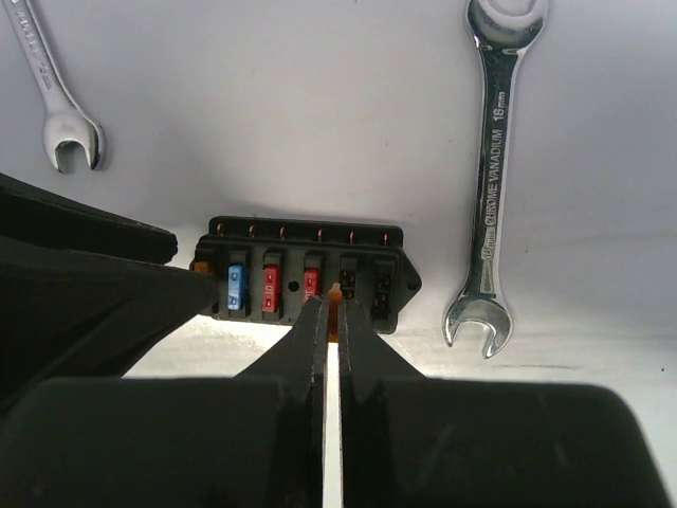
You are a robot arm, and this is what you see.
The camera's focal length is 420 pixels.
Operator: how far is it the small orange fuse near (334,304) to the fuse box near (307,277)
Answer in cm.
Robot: 3.9
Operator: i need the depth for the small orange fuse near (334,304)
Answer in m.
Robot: 0.137
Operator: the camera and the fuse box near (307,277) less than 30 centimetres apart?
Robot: Yes
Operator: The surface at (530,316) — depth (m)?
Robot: 0.203
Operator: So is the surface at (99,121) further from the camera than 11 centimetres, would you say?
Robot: Yes
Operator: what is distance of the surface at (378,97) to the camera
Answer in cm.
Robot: 19.1
